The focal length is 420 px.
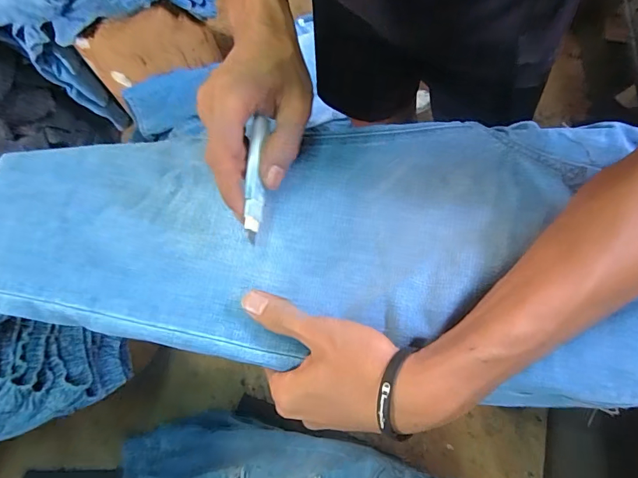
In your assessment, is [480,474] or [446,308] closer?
[446,308]

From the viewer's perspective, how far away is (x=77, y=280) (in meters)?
0.34

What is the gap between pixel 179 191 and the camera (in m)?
0.36

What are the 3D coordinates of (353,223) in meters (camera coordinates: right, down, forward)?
(0.029, -0.011, 0.329)

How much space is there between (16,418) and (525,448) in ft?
3.33

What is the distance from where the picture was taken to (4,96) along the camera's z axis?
1289mm

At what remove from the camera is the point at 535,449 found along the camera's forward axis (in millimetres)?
924

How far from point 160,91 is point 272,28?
91.3 cm

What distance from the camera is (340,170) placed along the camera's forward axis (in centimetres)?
35.6

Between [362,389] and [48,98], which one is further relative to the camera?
[48,98]

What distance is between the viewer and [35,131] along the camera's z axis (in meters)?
1.39

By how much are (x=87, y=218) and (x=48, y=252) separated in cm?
3.7

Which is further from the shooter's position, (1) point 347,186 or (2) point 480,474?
(2) point 480,474

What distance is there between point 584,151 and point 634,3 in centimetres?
34.0

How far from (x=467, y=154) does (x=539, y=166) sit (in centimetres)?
5.9

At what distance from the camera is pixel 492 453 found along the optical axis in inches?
37.11

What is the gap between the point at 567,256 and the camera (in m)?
0.24

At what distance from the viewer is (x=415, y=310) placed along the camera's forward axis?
0.28 m

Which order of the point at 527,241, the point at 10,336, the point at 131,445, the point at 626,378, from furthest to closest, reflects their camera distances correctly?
the point at 131,445 → the point at 10,336 → the point at 527,241 → the point at 626,378

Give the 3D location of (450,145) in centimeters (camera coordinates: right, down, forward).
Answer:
(11.4, -7.9, 35.4)

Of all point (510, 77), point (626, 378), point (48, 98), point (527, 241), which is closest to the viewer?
point (626, 378)

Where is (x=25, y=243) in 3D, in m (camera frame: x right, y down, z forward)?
(-0.220, 0.005, 0.358)

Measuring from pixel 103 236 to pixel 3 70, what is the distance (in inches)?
47.74
